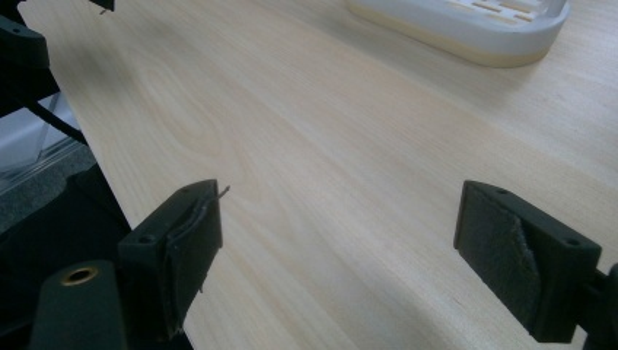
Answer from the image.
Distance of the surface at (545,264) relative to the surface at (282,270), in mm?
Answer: ~107 mm.
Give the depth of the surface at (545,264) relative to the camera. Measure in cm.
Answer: ~6.7 cm.
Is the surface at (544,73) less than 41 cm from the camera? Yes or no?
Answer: Yes.
